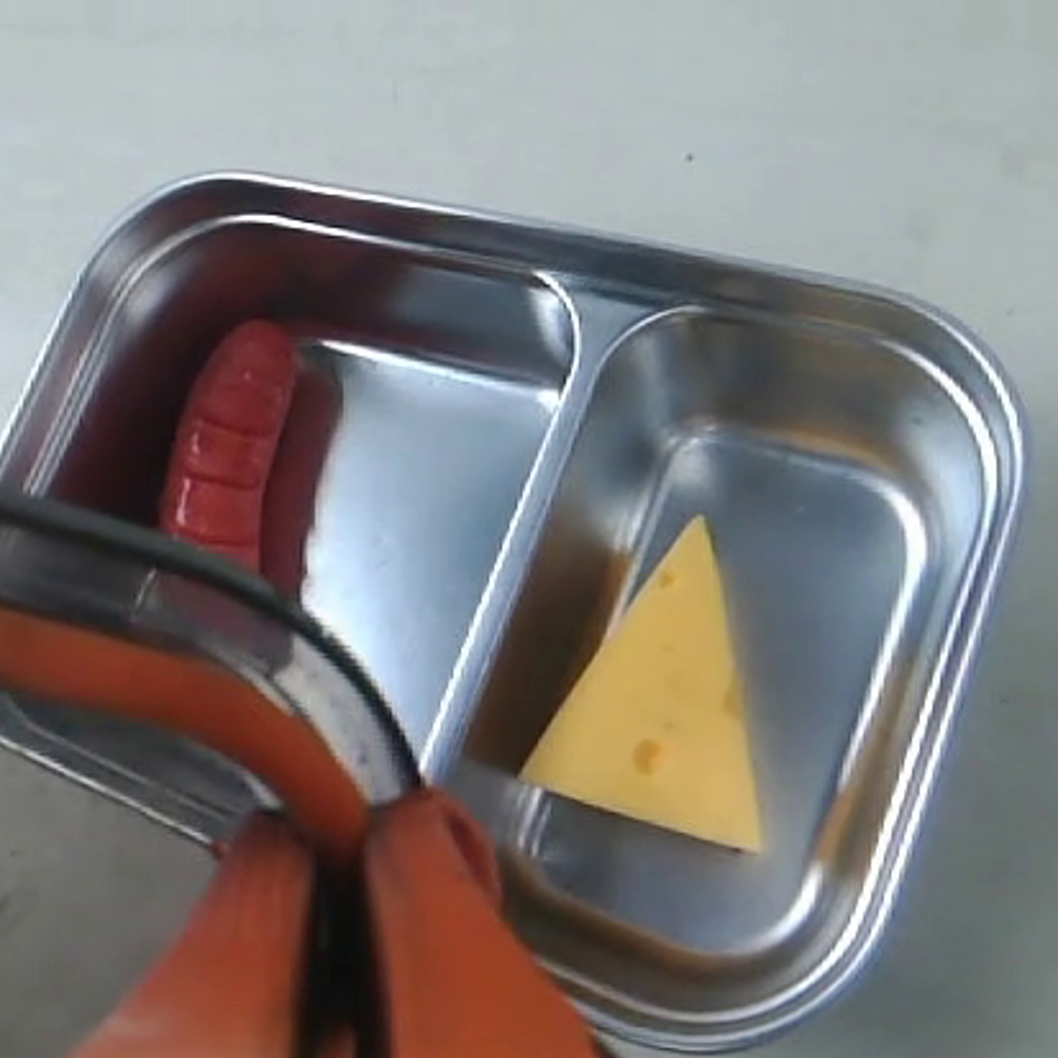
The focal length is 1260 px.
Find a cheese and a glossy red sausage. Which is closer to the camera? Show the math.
Cheese: at (644, 741), depth ≈ 26.5 cm
Glossy red sausage: at (234, 416), depth ≈ 33.4 cm
Comparison: 26.5 < 33.4
Answer: cheese
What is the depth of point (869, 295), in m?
0.243
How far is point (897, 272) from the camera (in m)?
0.308
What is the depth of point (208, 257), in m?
0.326
